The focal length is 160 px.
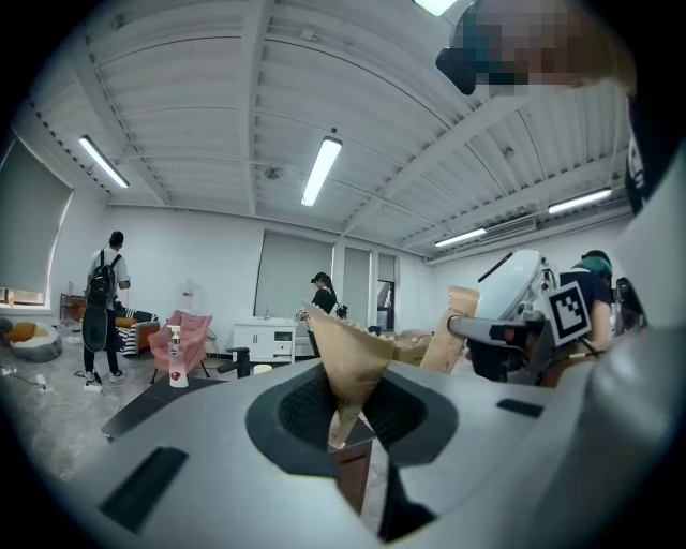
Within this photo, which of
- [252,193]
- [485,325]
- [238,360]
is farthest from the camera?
[252,193]

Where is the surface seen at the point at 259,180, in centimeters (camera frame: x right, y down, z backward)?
(-132.9, -146.7, -212.6)

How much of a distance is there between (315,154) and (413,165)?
1.217 metres

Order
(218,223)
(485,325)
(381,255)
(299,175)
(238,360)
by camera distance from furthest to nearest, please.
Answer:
(381,255) → (218,223) → (299,175) → (238,360) → (485,325)

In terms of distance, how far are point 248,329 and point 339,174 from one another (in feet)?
8.787

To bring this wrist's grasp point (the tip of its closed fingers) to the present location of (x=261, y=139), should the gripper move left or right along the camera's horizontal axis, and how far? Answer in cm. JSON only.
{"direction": "left", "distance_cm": 99.0}

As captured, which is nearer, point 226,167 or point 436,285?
point 226,167

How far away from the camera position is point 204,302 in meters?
2.363

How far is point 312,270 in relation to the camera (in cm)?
350.0

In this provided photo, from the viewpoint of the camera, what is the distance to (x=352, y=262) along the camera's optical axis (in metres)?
3.851

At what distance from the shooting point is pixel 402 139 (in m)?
1.433

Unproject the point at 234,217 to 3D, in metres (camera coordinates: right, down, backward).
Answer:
(-2.286, -1.190, -2.828)

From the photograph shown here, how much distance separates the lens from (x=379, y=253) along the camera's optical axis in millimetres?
4295

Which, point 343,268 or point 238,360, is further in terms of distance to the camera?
point 343,268

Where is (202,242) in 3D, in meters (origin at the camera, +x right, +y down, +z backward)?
(-2.761, -0.618, -2.474)

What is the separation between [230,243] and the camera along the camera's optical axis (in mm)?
2751

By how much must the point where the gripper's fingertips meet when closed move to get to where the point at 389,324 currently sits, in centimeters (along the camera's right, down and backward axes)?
(120.7, 131.3, -414.8)

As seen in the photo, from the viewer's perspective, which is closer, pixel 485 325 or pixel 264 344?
pixel 485 325

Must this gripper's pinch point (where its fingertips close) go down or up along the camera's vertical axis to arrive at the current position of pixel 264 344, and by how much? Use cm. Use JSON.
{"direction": "down", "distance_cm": 105.1}

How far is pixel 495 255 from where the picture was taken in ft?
10.320

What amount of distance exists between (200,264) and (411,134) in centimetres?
381.9

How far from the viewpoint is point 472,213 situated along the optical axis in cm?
250.4

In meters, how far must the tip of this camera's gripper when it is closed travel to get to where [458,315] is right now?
0.183

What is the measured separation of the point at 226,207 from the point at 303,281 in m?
2.179

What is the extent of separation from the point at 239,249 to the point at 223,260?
37.3cm

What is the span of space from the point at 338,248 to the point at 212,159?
9.469 feet

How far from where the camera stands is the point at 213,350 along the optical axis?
226.1 centimetres
